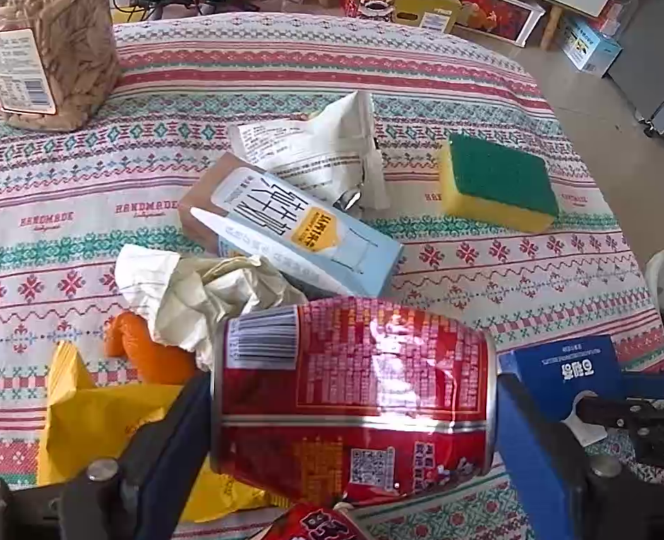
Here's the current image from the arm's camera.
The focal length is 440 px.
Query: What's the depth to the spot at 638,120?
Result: Somewhere near 1151 millimetres.
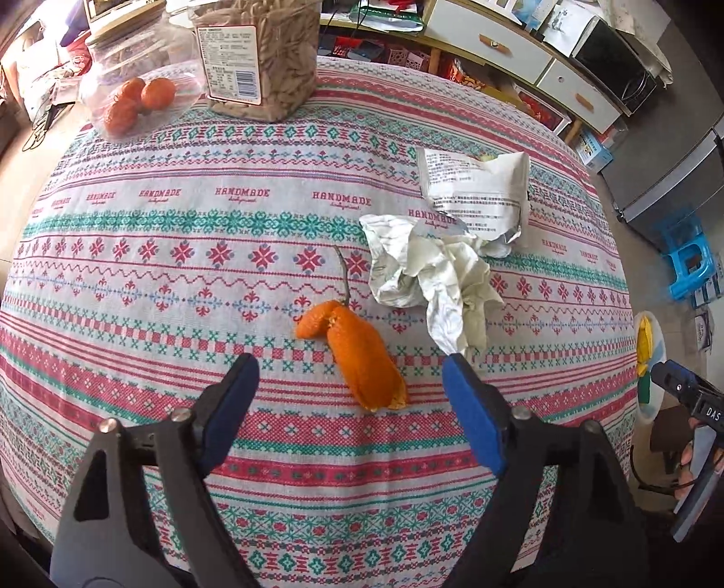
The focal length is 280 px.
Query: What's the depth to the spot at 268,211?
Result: Somewhere near 175 millimetres.
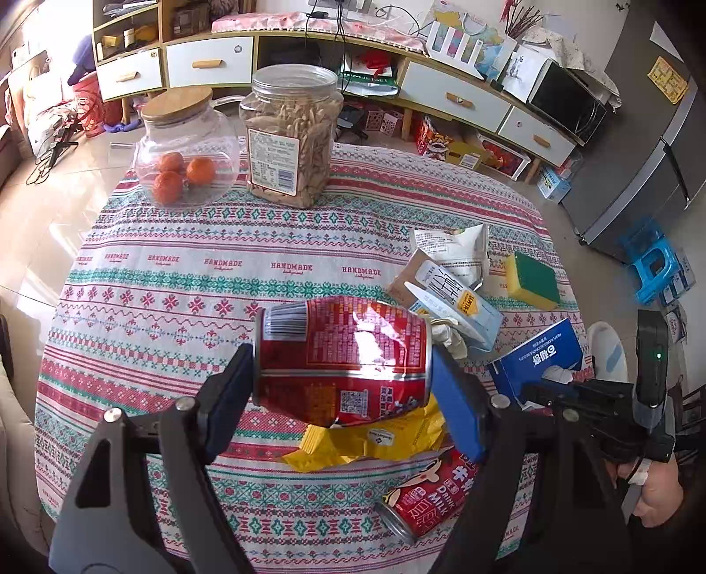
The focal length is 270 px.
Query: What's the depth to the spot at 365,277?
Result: Somewhere near 275 millimetres.
